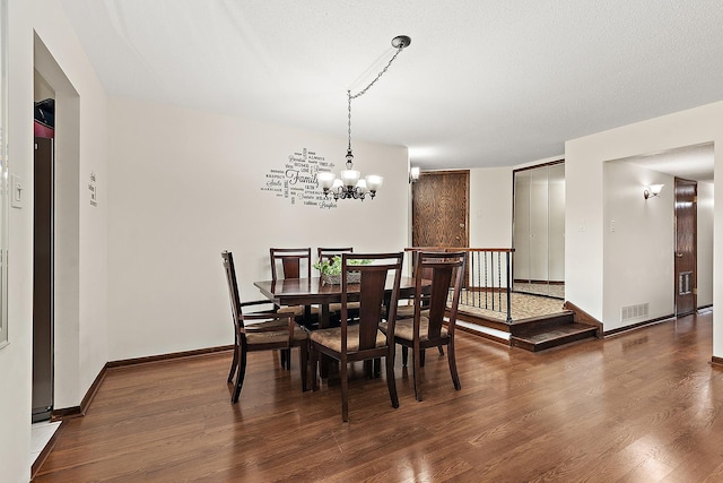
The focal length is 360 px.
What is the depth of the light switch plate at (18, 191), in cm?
150.6
